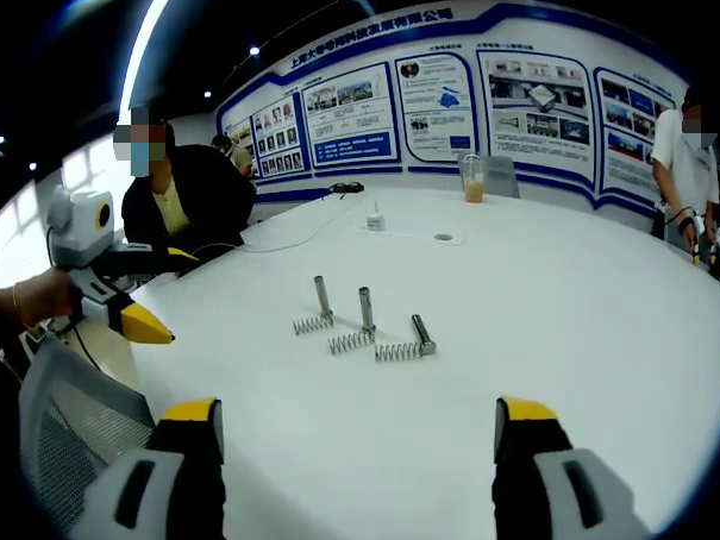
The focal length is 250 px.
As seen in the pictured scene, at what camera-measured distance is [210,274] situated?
0.527m

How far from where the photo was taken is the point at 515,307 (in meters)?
0.291

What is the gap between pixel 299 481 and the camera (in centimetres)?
13.7

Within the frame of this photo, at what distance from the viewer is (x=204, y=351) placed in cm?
28.5

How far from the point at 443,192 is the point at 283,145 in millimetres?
2799

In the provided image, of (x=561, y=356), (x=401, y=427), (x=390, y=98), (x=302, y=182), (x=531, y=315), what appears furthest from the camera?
(x=302, y=182)

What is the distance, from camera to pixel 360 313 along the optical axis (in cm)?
32.9

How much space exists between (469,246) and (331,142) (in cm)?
260.2

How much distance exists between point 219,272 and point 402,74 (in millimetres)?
2312

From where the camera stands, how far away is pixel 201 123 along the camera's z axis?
3519 millimetres

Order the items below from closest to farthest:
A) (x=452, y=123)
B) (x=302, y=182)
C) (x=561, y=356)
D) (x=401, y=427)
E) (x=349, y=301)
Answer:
(x=401, y=427) → (x=561, y=356) → (x=349, y=301) → (x=452, y=123) → (x=302, y=182)

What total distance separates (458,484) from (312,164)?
10.598ft

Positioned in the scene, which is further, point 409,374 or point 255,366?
point 255,366

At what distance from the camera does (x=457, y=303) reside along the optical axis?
0.319 m

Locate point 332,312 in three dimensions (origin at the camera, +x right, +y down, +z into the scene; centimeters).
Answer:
(-3.7, 5.7, 33.4)

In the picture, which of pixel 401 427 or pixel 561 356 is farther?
pixel 561 356

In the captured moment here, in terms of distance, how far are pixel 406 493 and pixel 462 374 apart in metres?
0.129

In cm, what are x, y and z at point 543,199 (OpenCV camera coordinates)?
(152.4, -61.7, 162.2)

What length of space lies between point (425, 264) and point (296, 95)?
3.126 metres

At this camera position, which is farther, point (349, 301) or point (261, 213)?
point (261, 213)

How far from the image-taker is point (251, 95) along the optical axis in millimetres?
2878

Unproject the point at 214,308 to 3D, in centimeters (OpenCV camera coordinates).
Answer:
(-25.5, 6.5, 38.3)

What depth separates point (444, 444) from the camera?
0.155m
